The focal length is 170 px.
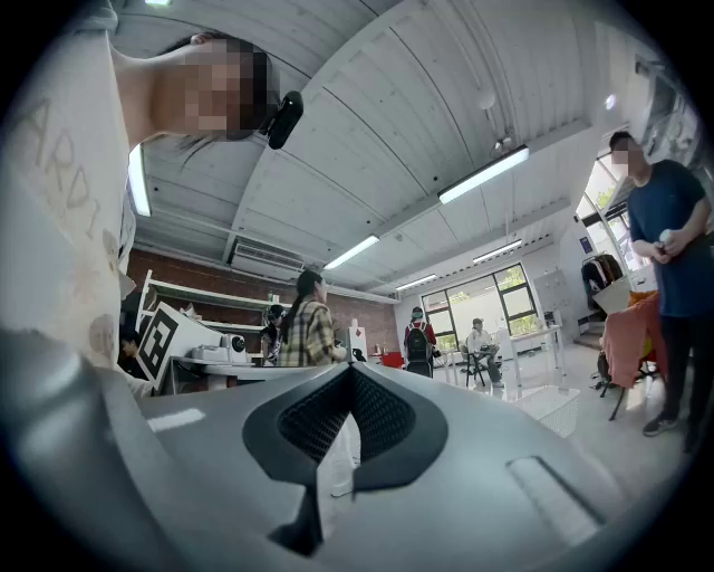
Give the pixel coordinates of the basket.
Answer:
(548, 408)

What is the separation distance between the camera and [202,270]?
2469mm

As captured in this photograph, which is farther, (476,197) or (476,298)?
(476,298)

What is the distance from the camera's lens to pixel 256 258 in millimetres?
2615

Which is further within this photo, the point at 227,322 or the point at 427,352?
the point at 227,322

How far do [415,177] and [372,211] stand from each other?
2.605 ft

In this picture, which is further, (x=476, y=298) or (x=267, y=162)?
(x=476, y=298)

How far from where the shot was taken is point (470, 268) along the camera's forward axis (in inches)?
190.20

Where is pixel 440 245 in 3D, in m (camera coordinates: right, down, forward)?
(1.870, -0.785, 3.445)

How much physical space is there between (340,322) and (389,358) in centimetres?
167.2

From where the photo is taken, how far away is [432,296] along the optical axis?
18.860ft

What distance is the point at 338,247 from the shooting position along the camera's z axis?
127.42 inches

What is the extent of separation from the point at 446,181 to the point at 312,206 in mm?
1849

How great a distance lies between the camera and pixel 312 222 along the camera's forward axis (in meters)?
2.499

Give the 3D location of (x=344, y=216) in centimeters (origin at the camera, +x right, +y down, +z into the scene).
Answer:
(-16.6, -97.4, 244.2)

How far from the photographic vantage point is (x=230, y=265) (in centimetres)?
283.0

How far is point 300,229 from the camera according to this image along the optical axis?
260.2cm

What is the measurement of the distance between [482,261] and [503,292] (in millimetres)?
1156
